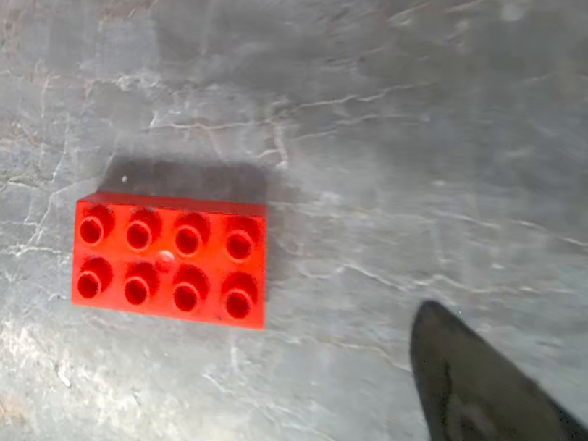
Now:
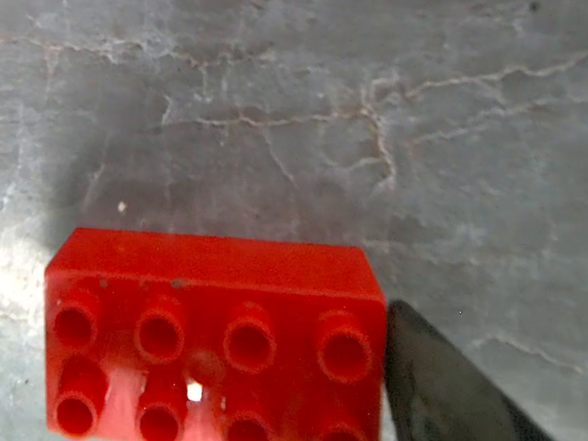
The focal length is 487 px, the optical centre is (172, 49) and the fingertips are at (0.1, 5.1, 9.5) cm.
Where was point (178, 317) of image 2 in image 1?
[148, 225]
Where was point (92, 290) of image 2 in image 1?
[101, 210]
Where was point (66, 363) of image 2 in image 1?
[86, 256]
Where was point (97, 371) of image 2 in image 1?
[103, 261]
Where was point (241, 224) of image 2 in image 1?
[195, 190]
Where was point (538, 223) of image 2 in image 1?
[371, 191]
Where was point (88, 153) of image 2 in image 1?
[106, 145]
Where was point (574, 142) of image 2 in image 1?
[389, 141]
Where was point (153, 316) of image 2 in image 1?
[135, 224]
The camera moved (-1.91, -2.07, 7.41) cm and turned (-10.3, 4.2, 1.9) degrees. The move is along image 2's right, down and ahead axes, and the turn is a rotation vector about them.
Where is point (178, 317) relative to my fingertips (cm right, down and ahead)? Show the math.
Same point in image 1: (148, 225)
Lens distortion: small
Corrected for the turn = (148, 225) rotated by (10.3, -4.2, -1.9) degrees = (118, 133)
Parallax in y = 133 - 317 = -184 px
Pixels from centre = 133 - 49 = 84 px
Depth = (focal length × move down - pixels from centre × move ahead) / parallax = (487 × (-2.07) - 84 × 7.41) / (-184) = (-1008.09 - 622.44) / (-184) = -1630.53 / (-184) = 8.9 cm
Right of the camera ≈ 0.1 cm
Down from the camera ≈ 4.6 cm
Offset = (right, down, depth) - fingertips = (0.1, 4.6, 8.9) - (0.1, 5.1, 9.5) = (0.0, -0.5, -0.6) cm
If I closed now, would that point be between the fingertips? yes
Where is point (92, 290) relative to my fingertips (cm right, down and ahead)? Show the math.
Same point in image 1: (101, 210)
Lens distortion: small
Corrected for the turn = (101, 210) rotated by (10.3, -4.2, -1.9) degrees = (72, 122)
Parallax in y = 122 - 290 = -168 px
Pixels from centre = 122 - 49 = 73 px
Depth = (focal length × move down - pixels from centre × move ahead) / parallax = (487 × (-2.07) - 73 × 7.41) / (-168) = (-1008.09 - 540.93) / (-168) = -1549.02 / (-168) = 9.2 cm
Right of the camera ≈ -1.5 cm
Down from the camera ≈ 4.3 cm
Offset = (right, down, depth) - fingertips = (-1.5, 4.3, 9.2) - (0.1, 5.1, 9.5) = (-1.6, -0.8, -0.3) cm
If I closed now, would that point be between the fingertips? yes
